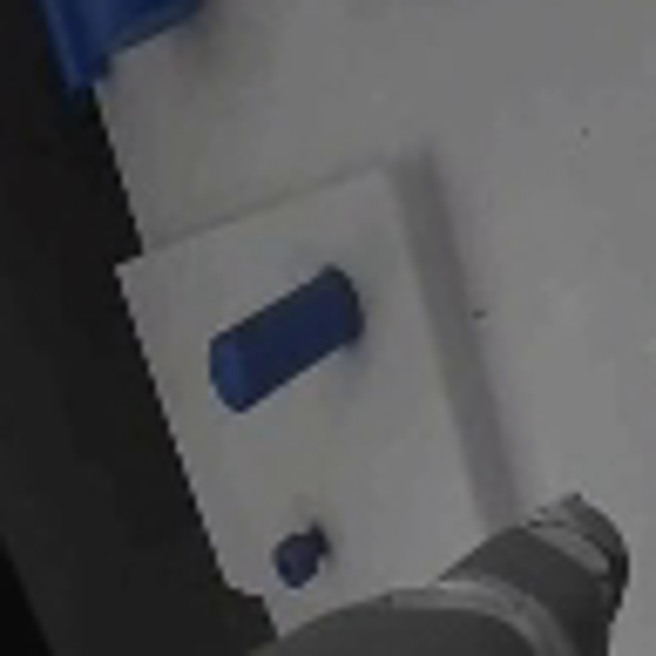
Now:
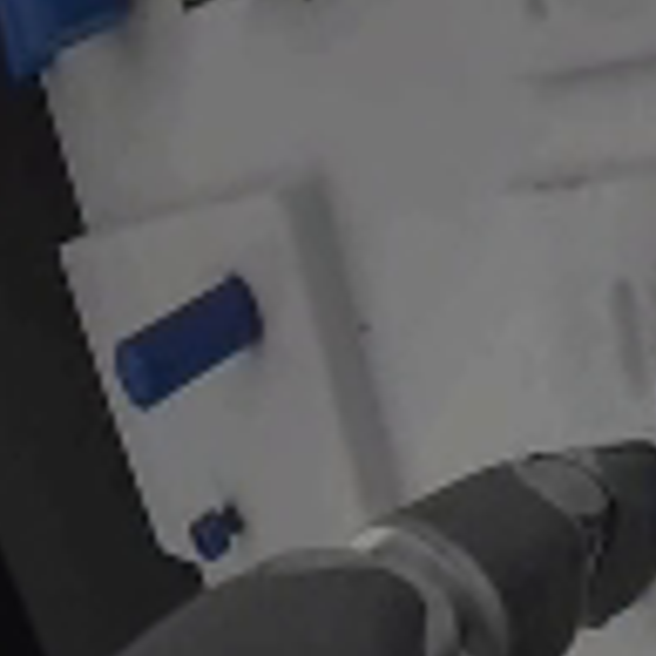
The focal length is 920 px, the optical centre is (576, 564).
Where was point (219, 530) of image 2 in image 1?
[305, 553]
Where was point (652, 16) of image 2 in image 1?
out of view
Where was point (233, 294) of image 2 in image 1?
[330, 287]
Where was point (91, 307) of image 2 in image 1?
[155, 329]
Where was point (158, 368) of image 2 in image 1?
[256, 364]
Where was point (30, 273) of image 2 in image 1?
[74, 311]
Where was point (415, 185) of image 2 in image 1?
[546, 151]
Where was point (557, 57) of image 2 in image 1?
out of view
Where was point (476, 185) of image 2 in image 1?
[620, 143]
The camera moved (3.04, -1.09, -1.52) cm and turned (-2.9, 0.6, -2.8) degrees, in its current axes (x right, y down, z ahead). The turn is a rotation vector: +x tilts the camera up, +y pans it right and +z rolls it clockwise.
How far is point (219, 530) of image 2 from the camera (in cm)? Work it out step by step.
Match in image 1: (305, 553)
Lens distortion: too large to triangulate
Depth ≈ 27.6 cm
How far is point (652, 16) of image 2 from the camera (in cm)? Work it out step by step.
Match in image 1: out of view, so can't triangulate
Depth ≈ 13.4 cm
